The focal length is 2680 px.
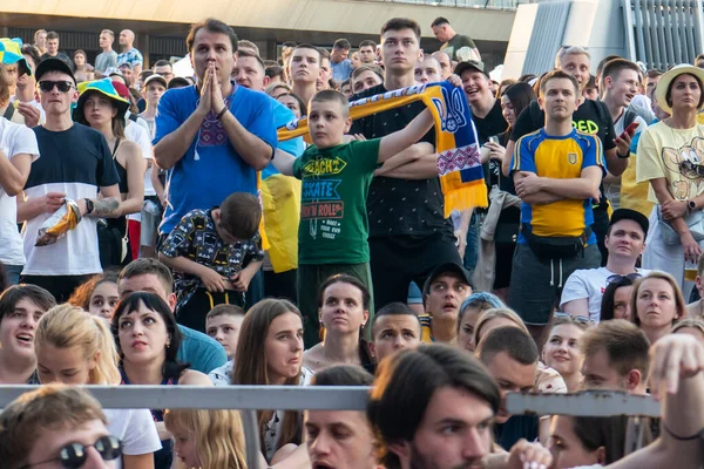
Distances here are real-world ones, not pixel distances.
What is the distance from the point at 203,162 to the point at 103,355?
447 cm

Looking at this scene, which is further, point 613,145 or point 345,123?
point 613,145

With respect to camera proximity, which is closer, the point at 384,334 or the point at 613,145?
the point at 384,334

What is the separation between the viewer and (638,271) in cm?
1586

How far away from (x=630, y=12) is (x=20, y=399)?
990 inches

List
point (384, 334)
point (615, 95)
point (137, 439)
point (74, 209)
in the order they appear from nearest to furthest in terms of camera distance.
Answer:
point (137, 439)
point (384, 334)
point (74, 209)
point (615, 95)

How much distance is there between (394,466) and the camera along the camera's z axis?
6.13 m

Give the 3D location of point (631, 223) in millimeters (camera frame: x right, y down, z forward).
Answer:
(1636, -65, 15672)

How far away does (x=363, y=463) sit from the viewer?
716 cm

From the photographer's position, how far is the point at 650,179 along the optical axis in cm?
1687

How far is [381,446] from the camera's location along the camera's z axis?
6125 millimetres

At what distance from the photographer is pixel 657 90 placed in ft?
56.5

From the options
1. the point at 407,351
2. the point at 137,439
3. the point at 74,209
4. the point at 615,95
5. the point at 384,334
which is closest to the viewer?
the point at 407,351

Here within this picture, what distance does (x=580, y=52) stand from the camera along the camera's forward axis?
787 inches

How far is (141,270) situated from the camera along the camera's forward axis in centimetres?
1321

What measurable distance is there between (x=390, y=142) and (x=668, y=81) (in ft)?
11.4

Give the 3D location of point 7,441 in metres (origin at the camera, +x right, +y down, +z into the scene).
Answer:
(-0.77, 0.46, 5.97)

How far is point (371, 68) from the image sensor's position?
20594mm

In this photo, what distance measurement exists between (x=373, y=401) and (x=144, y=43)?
48.3 m

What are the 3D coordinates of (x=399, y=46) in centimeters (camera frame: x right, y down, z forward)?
(27, -108, 1543)

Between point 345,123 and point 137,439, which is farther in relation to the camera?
point 345,123

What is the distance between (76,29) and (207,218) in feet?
129

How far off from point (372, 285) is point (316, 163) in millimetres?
1104
